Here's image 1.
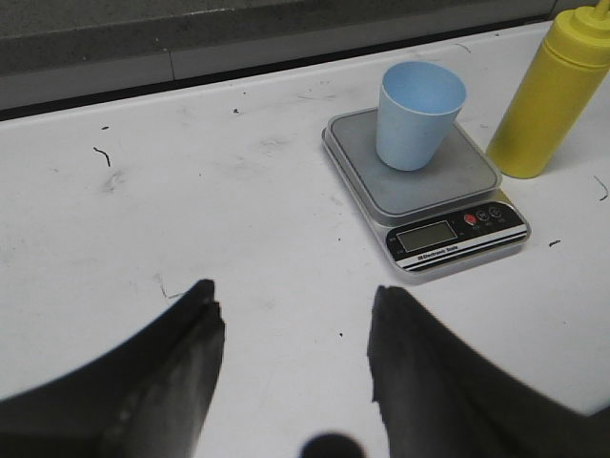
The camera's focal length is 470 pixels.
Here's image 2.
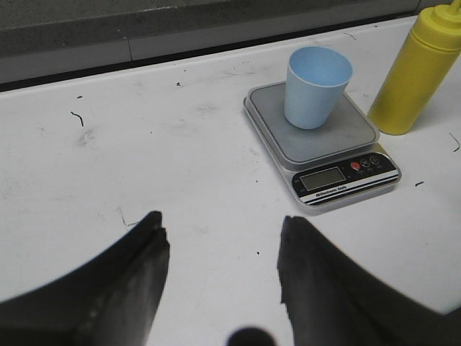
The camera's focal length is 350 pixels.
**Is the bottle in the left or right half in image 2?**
right

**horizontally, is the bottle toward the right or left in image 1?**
right

